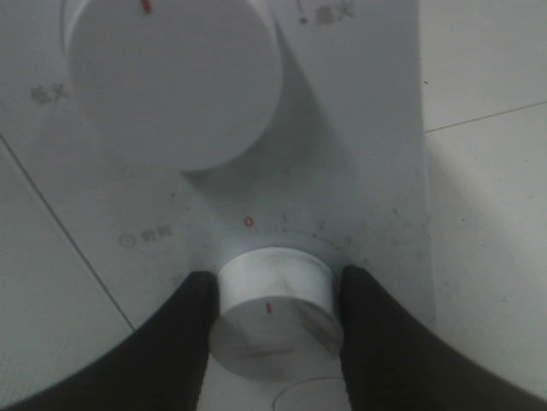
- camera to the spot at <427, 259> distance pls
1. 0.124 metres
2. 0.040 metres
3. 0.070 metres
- 1. 0.124 metres
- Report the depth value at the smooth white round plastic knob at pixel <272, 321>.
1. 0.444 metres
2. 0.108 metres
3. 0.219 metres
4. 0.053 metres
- 2. 0.108 metres
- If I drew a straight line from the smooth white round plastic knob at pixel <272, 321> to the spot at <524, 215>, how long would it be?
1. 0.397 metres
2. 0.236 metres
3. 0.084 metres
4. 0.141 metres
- 2. 0.236 metres
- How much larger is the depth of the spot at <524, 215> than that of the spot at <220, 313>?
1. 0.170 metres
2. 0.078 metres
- 1. 0.170 metres
